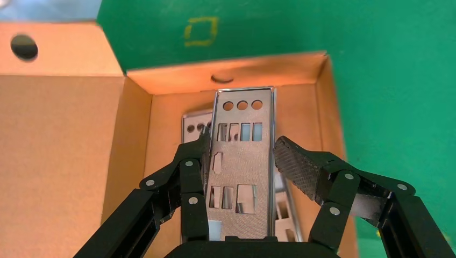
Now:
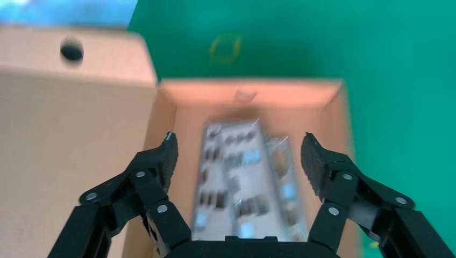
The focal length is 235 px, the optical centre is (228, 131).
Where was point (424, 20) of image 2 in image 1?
out of view
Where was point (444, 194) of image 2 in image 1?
out of view
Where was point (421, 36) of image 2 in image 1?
out of view
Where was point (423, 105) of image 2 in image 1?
[444, 67]
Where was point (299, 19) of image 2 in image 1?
out of view
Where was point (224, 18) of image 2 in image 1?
out of view
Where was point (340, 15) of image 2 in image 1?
out of view
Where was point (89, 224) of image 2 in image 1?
on the gripper
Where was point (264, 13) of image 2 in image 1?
out of view
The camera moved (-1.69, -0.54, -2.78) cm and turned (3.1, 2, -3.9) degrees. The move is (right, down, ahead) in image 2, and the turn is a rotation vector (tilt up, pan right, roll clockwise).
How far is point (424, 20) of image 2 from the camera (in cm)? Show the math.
Match in image 1: out of view, so can't triangulate
Depth ≈ 27.6 cm
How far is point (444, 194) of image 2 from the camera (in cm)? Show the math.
Match in image 1: out of view, so can't triangulate
Depth ≈ 22.1 cm
